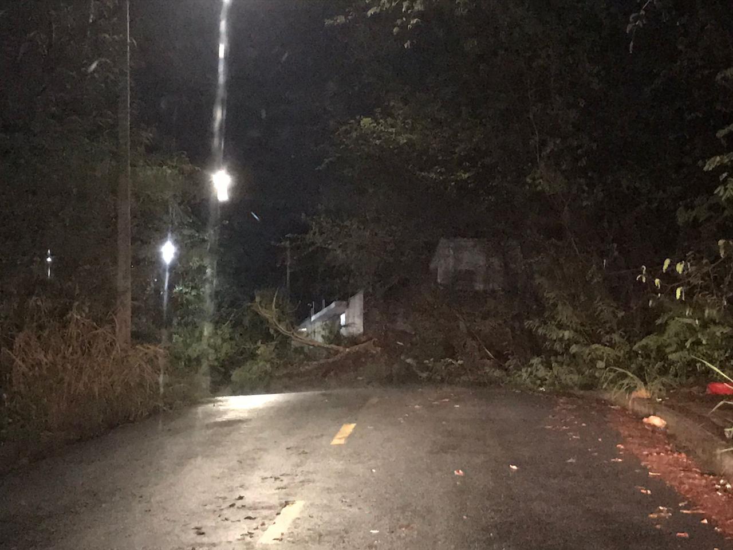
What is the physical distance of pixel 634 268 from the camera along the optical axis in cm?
1580

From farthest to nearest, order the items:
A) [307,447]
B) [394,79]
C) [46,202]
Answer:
[394,79], [46,202], [307,447]

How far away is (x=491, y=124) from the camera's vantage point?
16.7 meters

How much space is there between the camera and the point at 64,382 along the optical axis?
11.0m

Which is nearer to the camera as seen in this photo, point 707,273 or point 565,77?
point 707,273

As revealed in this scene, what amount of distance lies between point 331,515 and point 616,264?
1203cm

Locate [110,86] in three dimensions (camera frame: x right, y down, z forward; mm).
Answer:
(-4715, -3461, 14336)

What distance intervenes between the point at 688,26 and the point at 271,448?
954 cm

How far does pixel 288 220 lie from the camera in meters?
35.6

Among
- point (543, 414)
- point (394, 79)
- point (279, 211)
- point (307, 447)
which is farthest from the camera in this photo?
point (279, 211)

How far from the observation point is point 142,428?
34.0 feet

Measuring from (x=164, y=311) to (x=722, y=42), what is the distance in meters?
13.9

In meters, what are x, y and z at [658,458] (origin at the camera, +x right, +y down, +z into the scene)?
(2.91, 1.83, 7.77)

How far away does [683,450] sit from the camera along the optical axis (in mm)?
8102

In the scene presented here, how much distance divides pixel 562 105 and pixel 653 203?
8.58ft

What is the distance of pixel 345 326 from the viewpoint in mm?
26531

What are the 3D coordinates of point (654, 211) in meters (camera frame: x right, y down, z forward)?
(5.74, -1.27, 15.51)

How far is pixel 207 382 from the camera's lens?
1769 centimetres

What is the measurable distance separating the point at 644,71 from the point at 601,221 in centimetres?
345

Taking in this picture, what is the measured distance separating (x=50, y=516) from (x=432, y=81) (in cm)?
1400

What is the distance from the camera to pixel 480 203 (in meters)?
20.2

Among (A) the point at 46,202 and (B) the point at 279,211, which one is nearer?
(A) the point at 46,202

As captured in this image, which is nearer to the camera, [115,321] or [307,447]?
[307,447]
